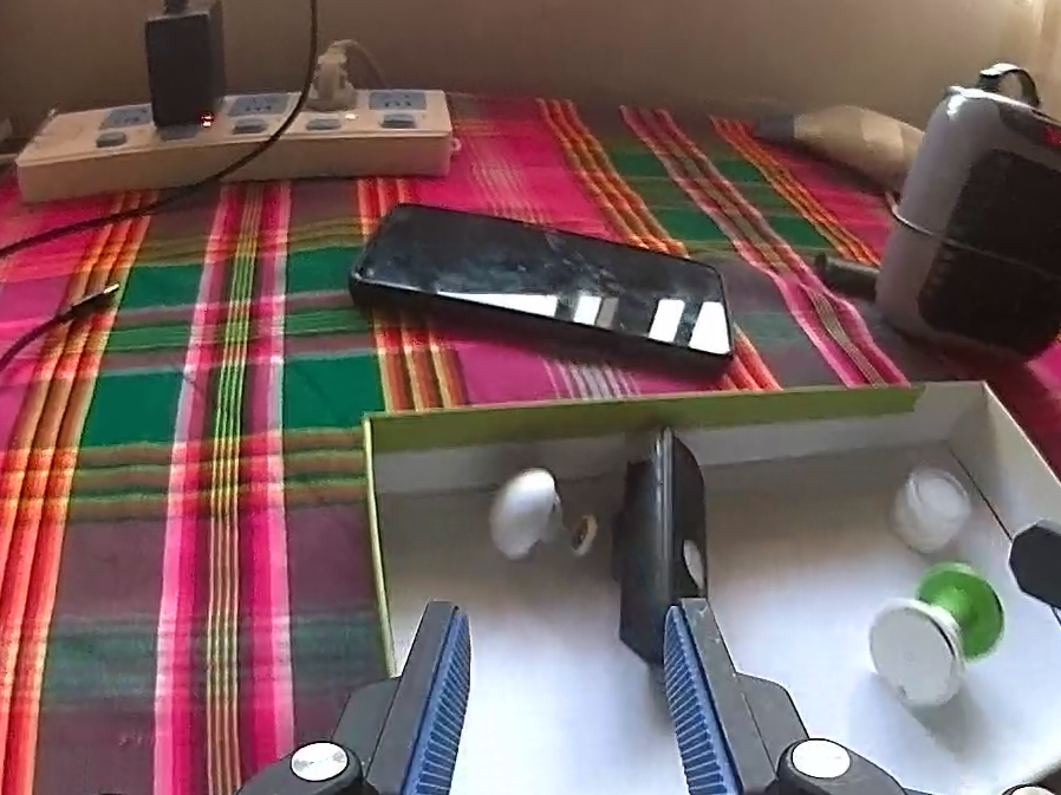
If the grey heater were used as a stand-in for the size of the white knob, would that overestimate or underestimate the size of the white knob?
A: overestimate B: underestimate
A
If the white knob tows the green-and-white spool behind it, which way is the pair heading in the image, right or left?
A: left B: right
A
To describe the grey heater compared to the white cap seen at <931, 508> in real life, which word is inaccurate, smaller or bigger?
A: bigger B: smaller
B
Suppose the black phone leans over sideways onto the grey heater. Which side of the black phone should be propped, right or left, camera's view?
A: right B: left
A
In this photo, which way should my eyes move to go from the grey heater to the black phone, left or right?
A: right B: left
B
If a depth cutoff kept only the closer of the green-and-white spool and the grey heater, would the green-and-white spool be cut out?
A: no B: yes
A
